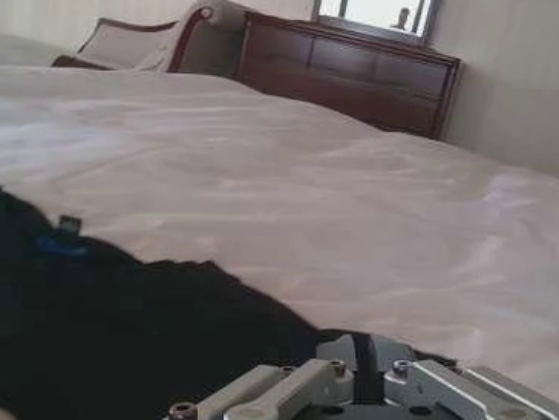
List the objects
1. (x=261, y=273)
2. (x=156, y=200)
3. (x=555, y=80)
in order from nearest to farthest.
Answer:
1. (x=261, y=273)
2. (x=156, y=200)
3. (x=555, y=80)

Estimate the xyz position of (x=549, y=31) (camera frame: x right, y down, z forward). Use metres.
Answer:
(1.407, -0.932, 3.018)

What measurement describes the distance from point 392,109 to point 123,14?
1.894 m

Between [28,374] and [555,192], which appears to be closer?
[28,374]

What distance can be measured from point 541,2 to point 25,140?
3005 mm

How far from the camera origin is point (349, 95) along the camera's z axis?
2.983m

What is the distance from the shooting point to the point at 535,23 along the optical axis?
3.033 m

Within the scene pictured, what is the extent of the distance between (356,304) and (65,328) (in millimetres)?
219

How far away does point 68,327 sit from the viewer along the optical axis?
34.1 centimetres

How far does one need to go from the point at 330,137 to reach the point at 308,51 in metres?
1.990

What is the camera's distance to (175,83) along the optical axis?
1.383 m

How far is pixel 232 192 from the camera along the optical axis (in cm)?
63.8

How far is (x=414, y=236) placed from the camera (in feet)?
2.078

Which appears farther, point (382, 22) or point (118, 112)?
point (382, 22)

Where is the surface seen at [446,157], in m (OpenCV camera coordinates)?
(0.346, -0.109, 1.216)

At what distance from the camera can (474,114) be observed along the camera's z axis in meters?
3.225

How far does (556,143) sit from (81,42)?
2.944 metres

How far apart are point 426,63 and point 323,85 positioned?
1.700 feet

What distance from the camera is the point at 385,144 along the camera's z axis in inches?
46.02

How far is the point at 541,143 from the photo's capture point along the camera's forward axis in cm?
313.0

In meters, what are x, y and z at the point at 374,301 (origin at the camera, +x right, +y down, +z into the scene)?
(0.078, 0.074, 0.481)

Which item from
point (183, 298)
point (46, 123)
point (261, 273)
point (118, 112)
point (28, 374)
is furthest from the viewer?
point (118, 112)

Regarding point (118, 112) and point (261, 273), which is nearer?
point (261, 273)
